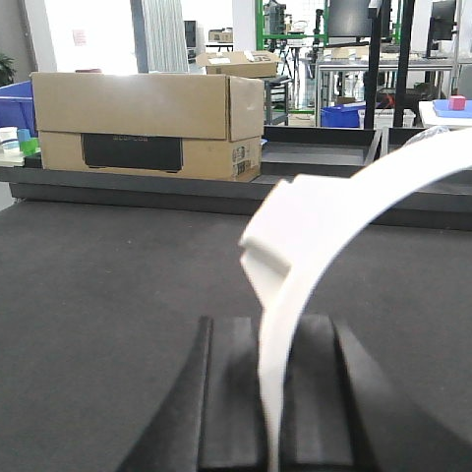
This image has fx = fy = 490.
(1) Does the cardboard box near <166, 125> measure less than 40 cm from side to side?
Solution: Yes.
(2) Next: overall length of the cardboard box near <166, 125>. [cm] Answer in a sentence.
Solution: It's about 50.3 cm long.
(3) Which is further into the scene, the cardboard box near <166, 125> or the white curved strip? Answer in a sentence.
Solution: That would be the cardboard box.
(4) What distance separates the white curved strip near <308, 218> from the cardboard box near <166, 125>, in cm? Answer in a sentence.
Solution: The distance is about 97.1 cm.
